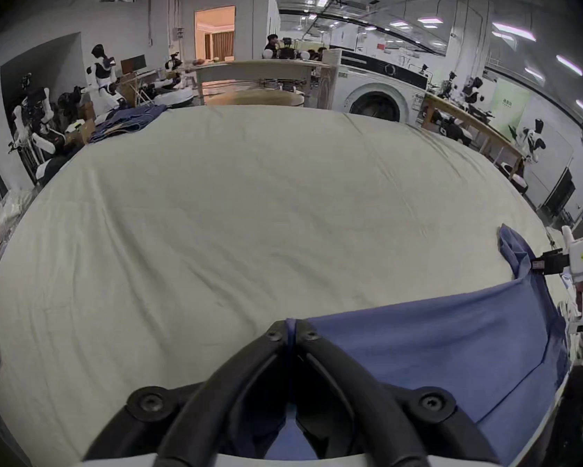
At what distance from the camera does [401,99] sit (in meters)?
0.91

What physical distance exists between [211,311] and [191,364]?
0.178 feet

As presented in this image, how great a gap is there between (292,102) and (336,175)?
3.897ft

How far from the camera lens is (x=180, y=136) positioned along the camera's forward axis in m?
0.41

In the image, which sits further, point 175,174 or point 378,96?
point 378,96

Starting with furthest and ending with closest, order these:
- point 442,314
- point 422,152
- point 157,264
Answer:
point 422,152, point 157,264, point 442,314

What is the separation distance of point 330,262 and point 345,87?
111.9 cm

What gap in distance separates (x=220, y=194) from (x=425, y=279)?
30.2cm

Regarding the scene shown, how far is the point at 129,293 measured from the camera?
0.16 metres

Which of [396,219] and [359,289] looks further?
[396,219]

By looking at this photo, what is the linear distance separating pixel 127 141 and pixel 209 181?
1.335 ft

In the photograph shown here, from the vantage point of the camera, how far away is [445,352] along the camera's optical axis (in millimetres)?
130

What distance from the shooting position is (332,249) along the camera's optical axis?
0.23 m

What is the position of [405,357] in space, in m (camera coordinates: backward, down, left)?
(-0.129, 0.105, -0.098)

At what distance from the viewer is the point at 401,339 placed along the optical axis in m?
0.14

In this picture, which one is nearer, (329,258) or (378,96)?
(329,258)

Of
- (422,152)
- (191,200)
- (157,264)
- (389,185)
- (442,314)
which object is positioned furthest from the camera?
(422,152)

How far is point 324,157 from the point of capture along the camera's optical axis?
0.37 metres

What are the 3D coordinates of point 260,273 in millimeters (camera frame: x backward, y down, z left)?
(-200, 41, 31)

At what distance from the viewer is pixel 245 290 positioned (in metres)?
0.19

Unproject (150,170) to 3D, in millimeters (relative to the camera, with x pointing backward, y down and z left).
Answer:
(-306, -122, 272)

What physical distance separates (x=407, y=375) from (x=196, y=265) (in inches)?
9.08

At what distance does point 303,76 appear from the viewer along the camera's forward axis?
3.216ft
